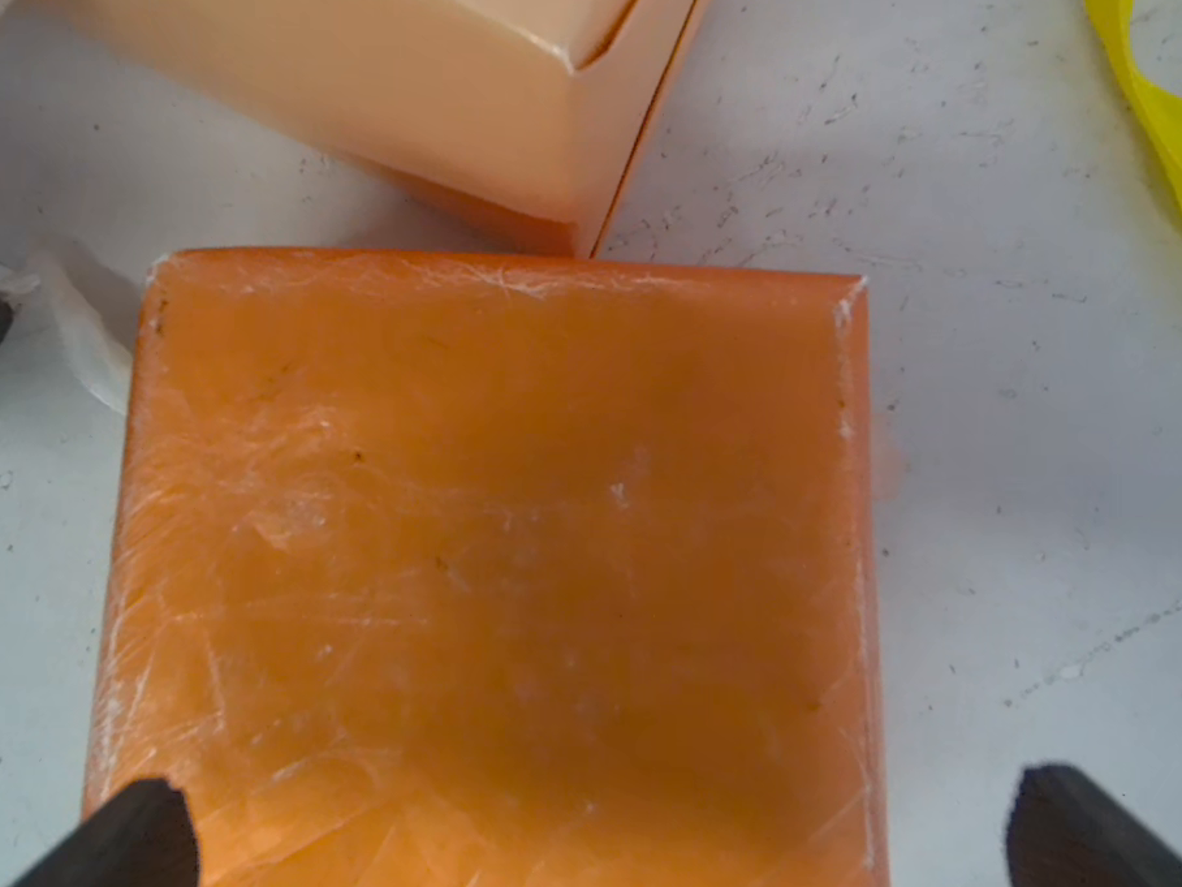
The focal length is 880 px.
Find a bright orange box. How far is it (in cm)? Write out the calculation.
Position in the image: (509, 530)
Edge pixels: (99, 685), (876, 685)
Size in pixels = 876 - 99 = 777 px
Real size ≈ 12.7 cm
Depth = focal length · real size / size in pixels = 880 · 12.7 / 777 = 14.4 cm
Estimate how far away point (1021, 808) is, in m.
0.096
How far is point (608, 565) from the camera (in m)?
0.146
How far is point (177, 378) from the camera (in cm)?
15.2
